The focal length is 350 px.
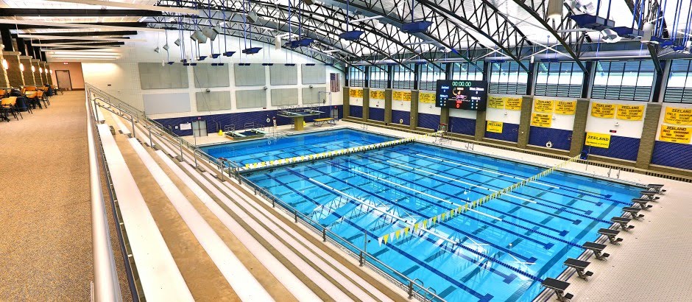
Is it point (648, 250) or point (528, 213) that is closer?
point (648, 250)

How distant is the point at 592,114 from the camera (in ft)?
55.3

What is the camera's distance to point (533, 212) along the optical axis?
11.7 m

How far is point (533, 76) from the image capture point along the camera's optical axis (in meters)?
18.9

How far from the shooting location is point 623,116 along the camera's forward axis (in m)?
15.8

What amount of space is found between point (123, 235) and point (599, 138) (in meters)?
20.0

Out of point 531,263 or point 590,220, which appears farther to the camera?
point 590,220

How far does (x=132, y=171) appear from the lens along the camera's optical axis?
165 inches

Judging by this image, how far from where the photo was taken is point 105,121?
6852 millimetres

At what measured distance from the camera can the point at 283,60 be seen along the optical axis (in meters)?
27.8

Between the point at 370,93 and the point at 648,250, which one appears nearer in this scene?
the point at 648,250

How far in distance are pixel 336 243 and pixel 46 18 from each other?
857 centimetres

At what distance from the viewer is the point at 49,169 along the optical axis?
450 cm

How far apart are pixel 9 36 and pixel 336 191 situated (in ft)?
37.2

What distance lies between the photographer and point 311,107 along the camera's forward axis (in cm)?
2978

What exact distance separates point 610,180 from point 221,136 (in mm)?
22425

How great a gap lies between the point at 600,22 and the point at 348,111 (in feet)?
80.3

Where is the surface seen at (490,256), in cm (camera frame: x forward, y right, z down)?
(902, 374, 273)

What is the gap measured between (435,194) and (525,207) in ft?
10.1

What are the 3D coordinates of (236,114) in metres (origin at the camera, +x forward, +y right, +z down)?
(26.48, -8.30, -2.77)

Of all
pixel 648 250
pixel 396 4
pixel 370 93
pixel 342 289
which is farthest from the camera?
pixel 370 93

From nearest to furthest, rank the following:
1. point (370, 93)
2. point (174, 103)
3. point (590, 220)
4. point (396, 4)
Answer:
point (590, 220)
point (396, 4)
point (174, 103)
point (370, 93)

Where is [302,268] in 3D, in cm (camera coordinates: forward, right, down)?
(437, -54, 147)
